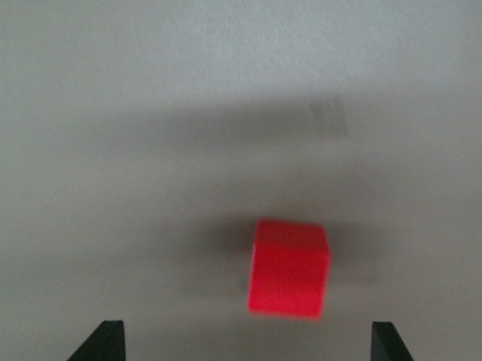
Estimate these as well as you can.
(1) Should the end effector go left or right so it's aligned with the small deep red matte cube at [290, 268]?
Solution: Right
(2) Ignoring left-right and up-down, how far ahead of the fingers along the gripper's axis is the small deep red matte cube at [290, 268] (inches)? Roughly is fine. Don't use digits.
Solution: Four inches
